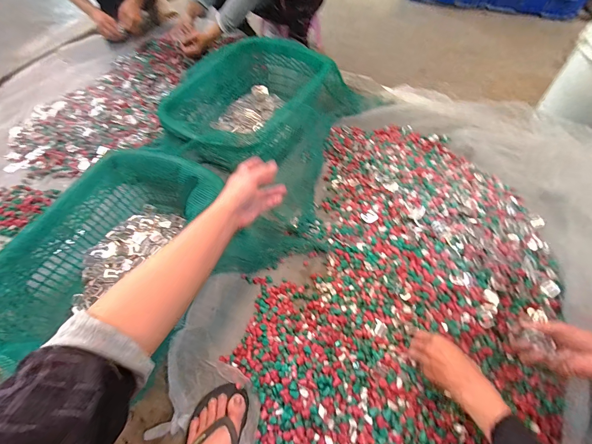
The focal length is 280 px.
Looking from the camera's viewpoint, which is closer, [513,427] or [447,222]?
[513,427]

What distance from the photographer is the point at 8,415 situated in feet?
0.589

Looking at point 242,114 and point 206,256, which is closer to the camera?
point 206,256

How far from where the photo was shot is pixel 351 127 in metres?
0.892

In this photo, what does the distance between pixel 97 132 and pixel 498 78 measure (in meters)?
1.620

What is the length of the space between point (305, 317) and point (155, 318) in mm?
351

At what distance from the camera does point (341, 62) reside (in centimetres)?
136.5

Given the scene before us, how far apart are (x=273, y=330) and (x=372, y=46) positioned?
153.3 centimetres

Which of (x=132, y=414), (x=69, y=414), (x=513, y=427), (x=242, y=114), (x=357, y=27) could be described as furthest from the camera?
(x=357, y=27)

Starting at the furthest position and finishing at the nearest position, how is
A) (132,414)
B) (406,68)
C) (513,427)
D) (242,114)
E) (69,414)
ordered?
(406,68) → (242,114) → (132,414) → (513,427) → (69,414)

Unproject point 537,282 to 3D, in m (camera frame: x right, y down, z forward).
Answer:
(0.518, 0.130, 0.599)

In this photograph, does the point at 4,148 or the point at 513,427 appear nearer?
the point at 513,427

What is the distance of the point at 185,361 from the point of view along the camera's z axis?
545mm

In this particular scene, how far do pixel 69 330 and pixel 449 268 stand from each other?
61.7cm

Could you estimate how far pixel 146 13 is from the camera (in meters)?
1.424

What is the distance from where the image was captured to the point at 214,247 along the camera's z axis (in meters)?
0.375

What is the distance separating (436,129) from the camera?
0.864 metres

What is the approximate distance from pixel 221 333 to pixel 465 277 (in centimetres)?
52.0

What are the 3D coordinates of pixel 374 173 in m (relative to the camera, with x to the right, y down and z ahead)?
(0.209, -0.130, 0.749)

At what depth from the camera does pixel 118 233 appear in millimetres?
703

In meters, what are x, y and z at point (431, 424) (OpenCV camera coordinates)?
(0.232, 0.346, 0.476)

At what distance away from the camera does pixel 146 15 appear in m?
1.426

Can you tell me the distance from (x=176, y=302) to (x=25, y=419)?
157 mm
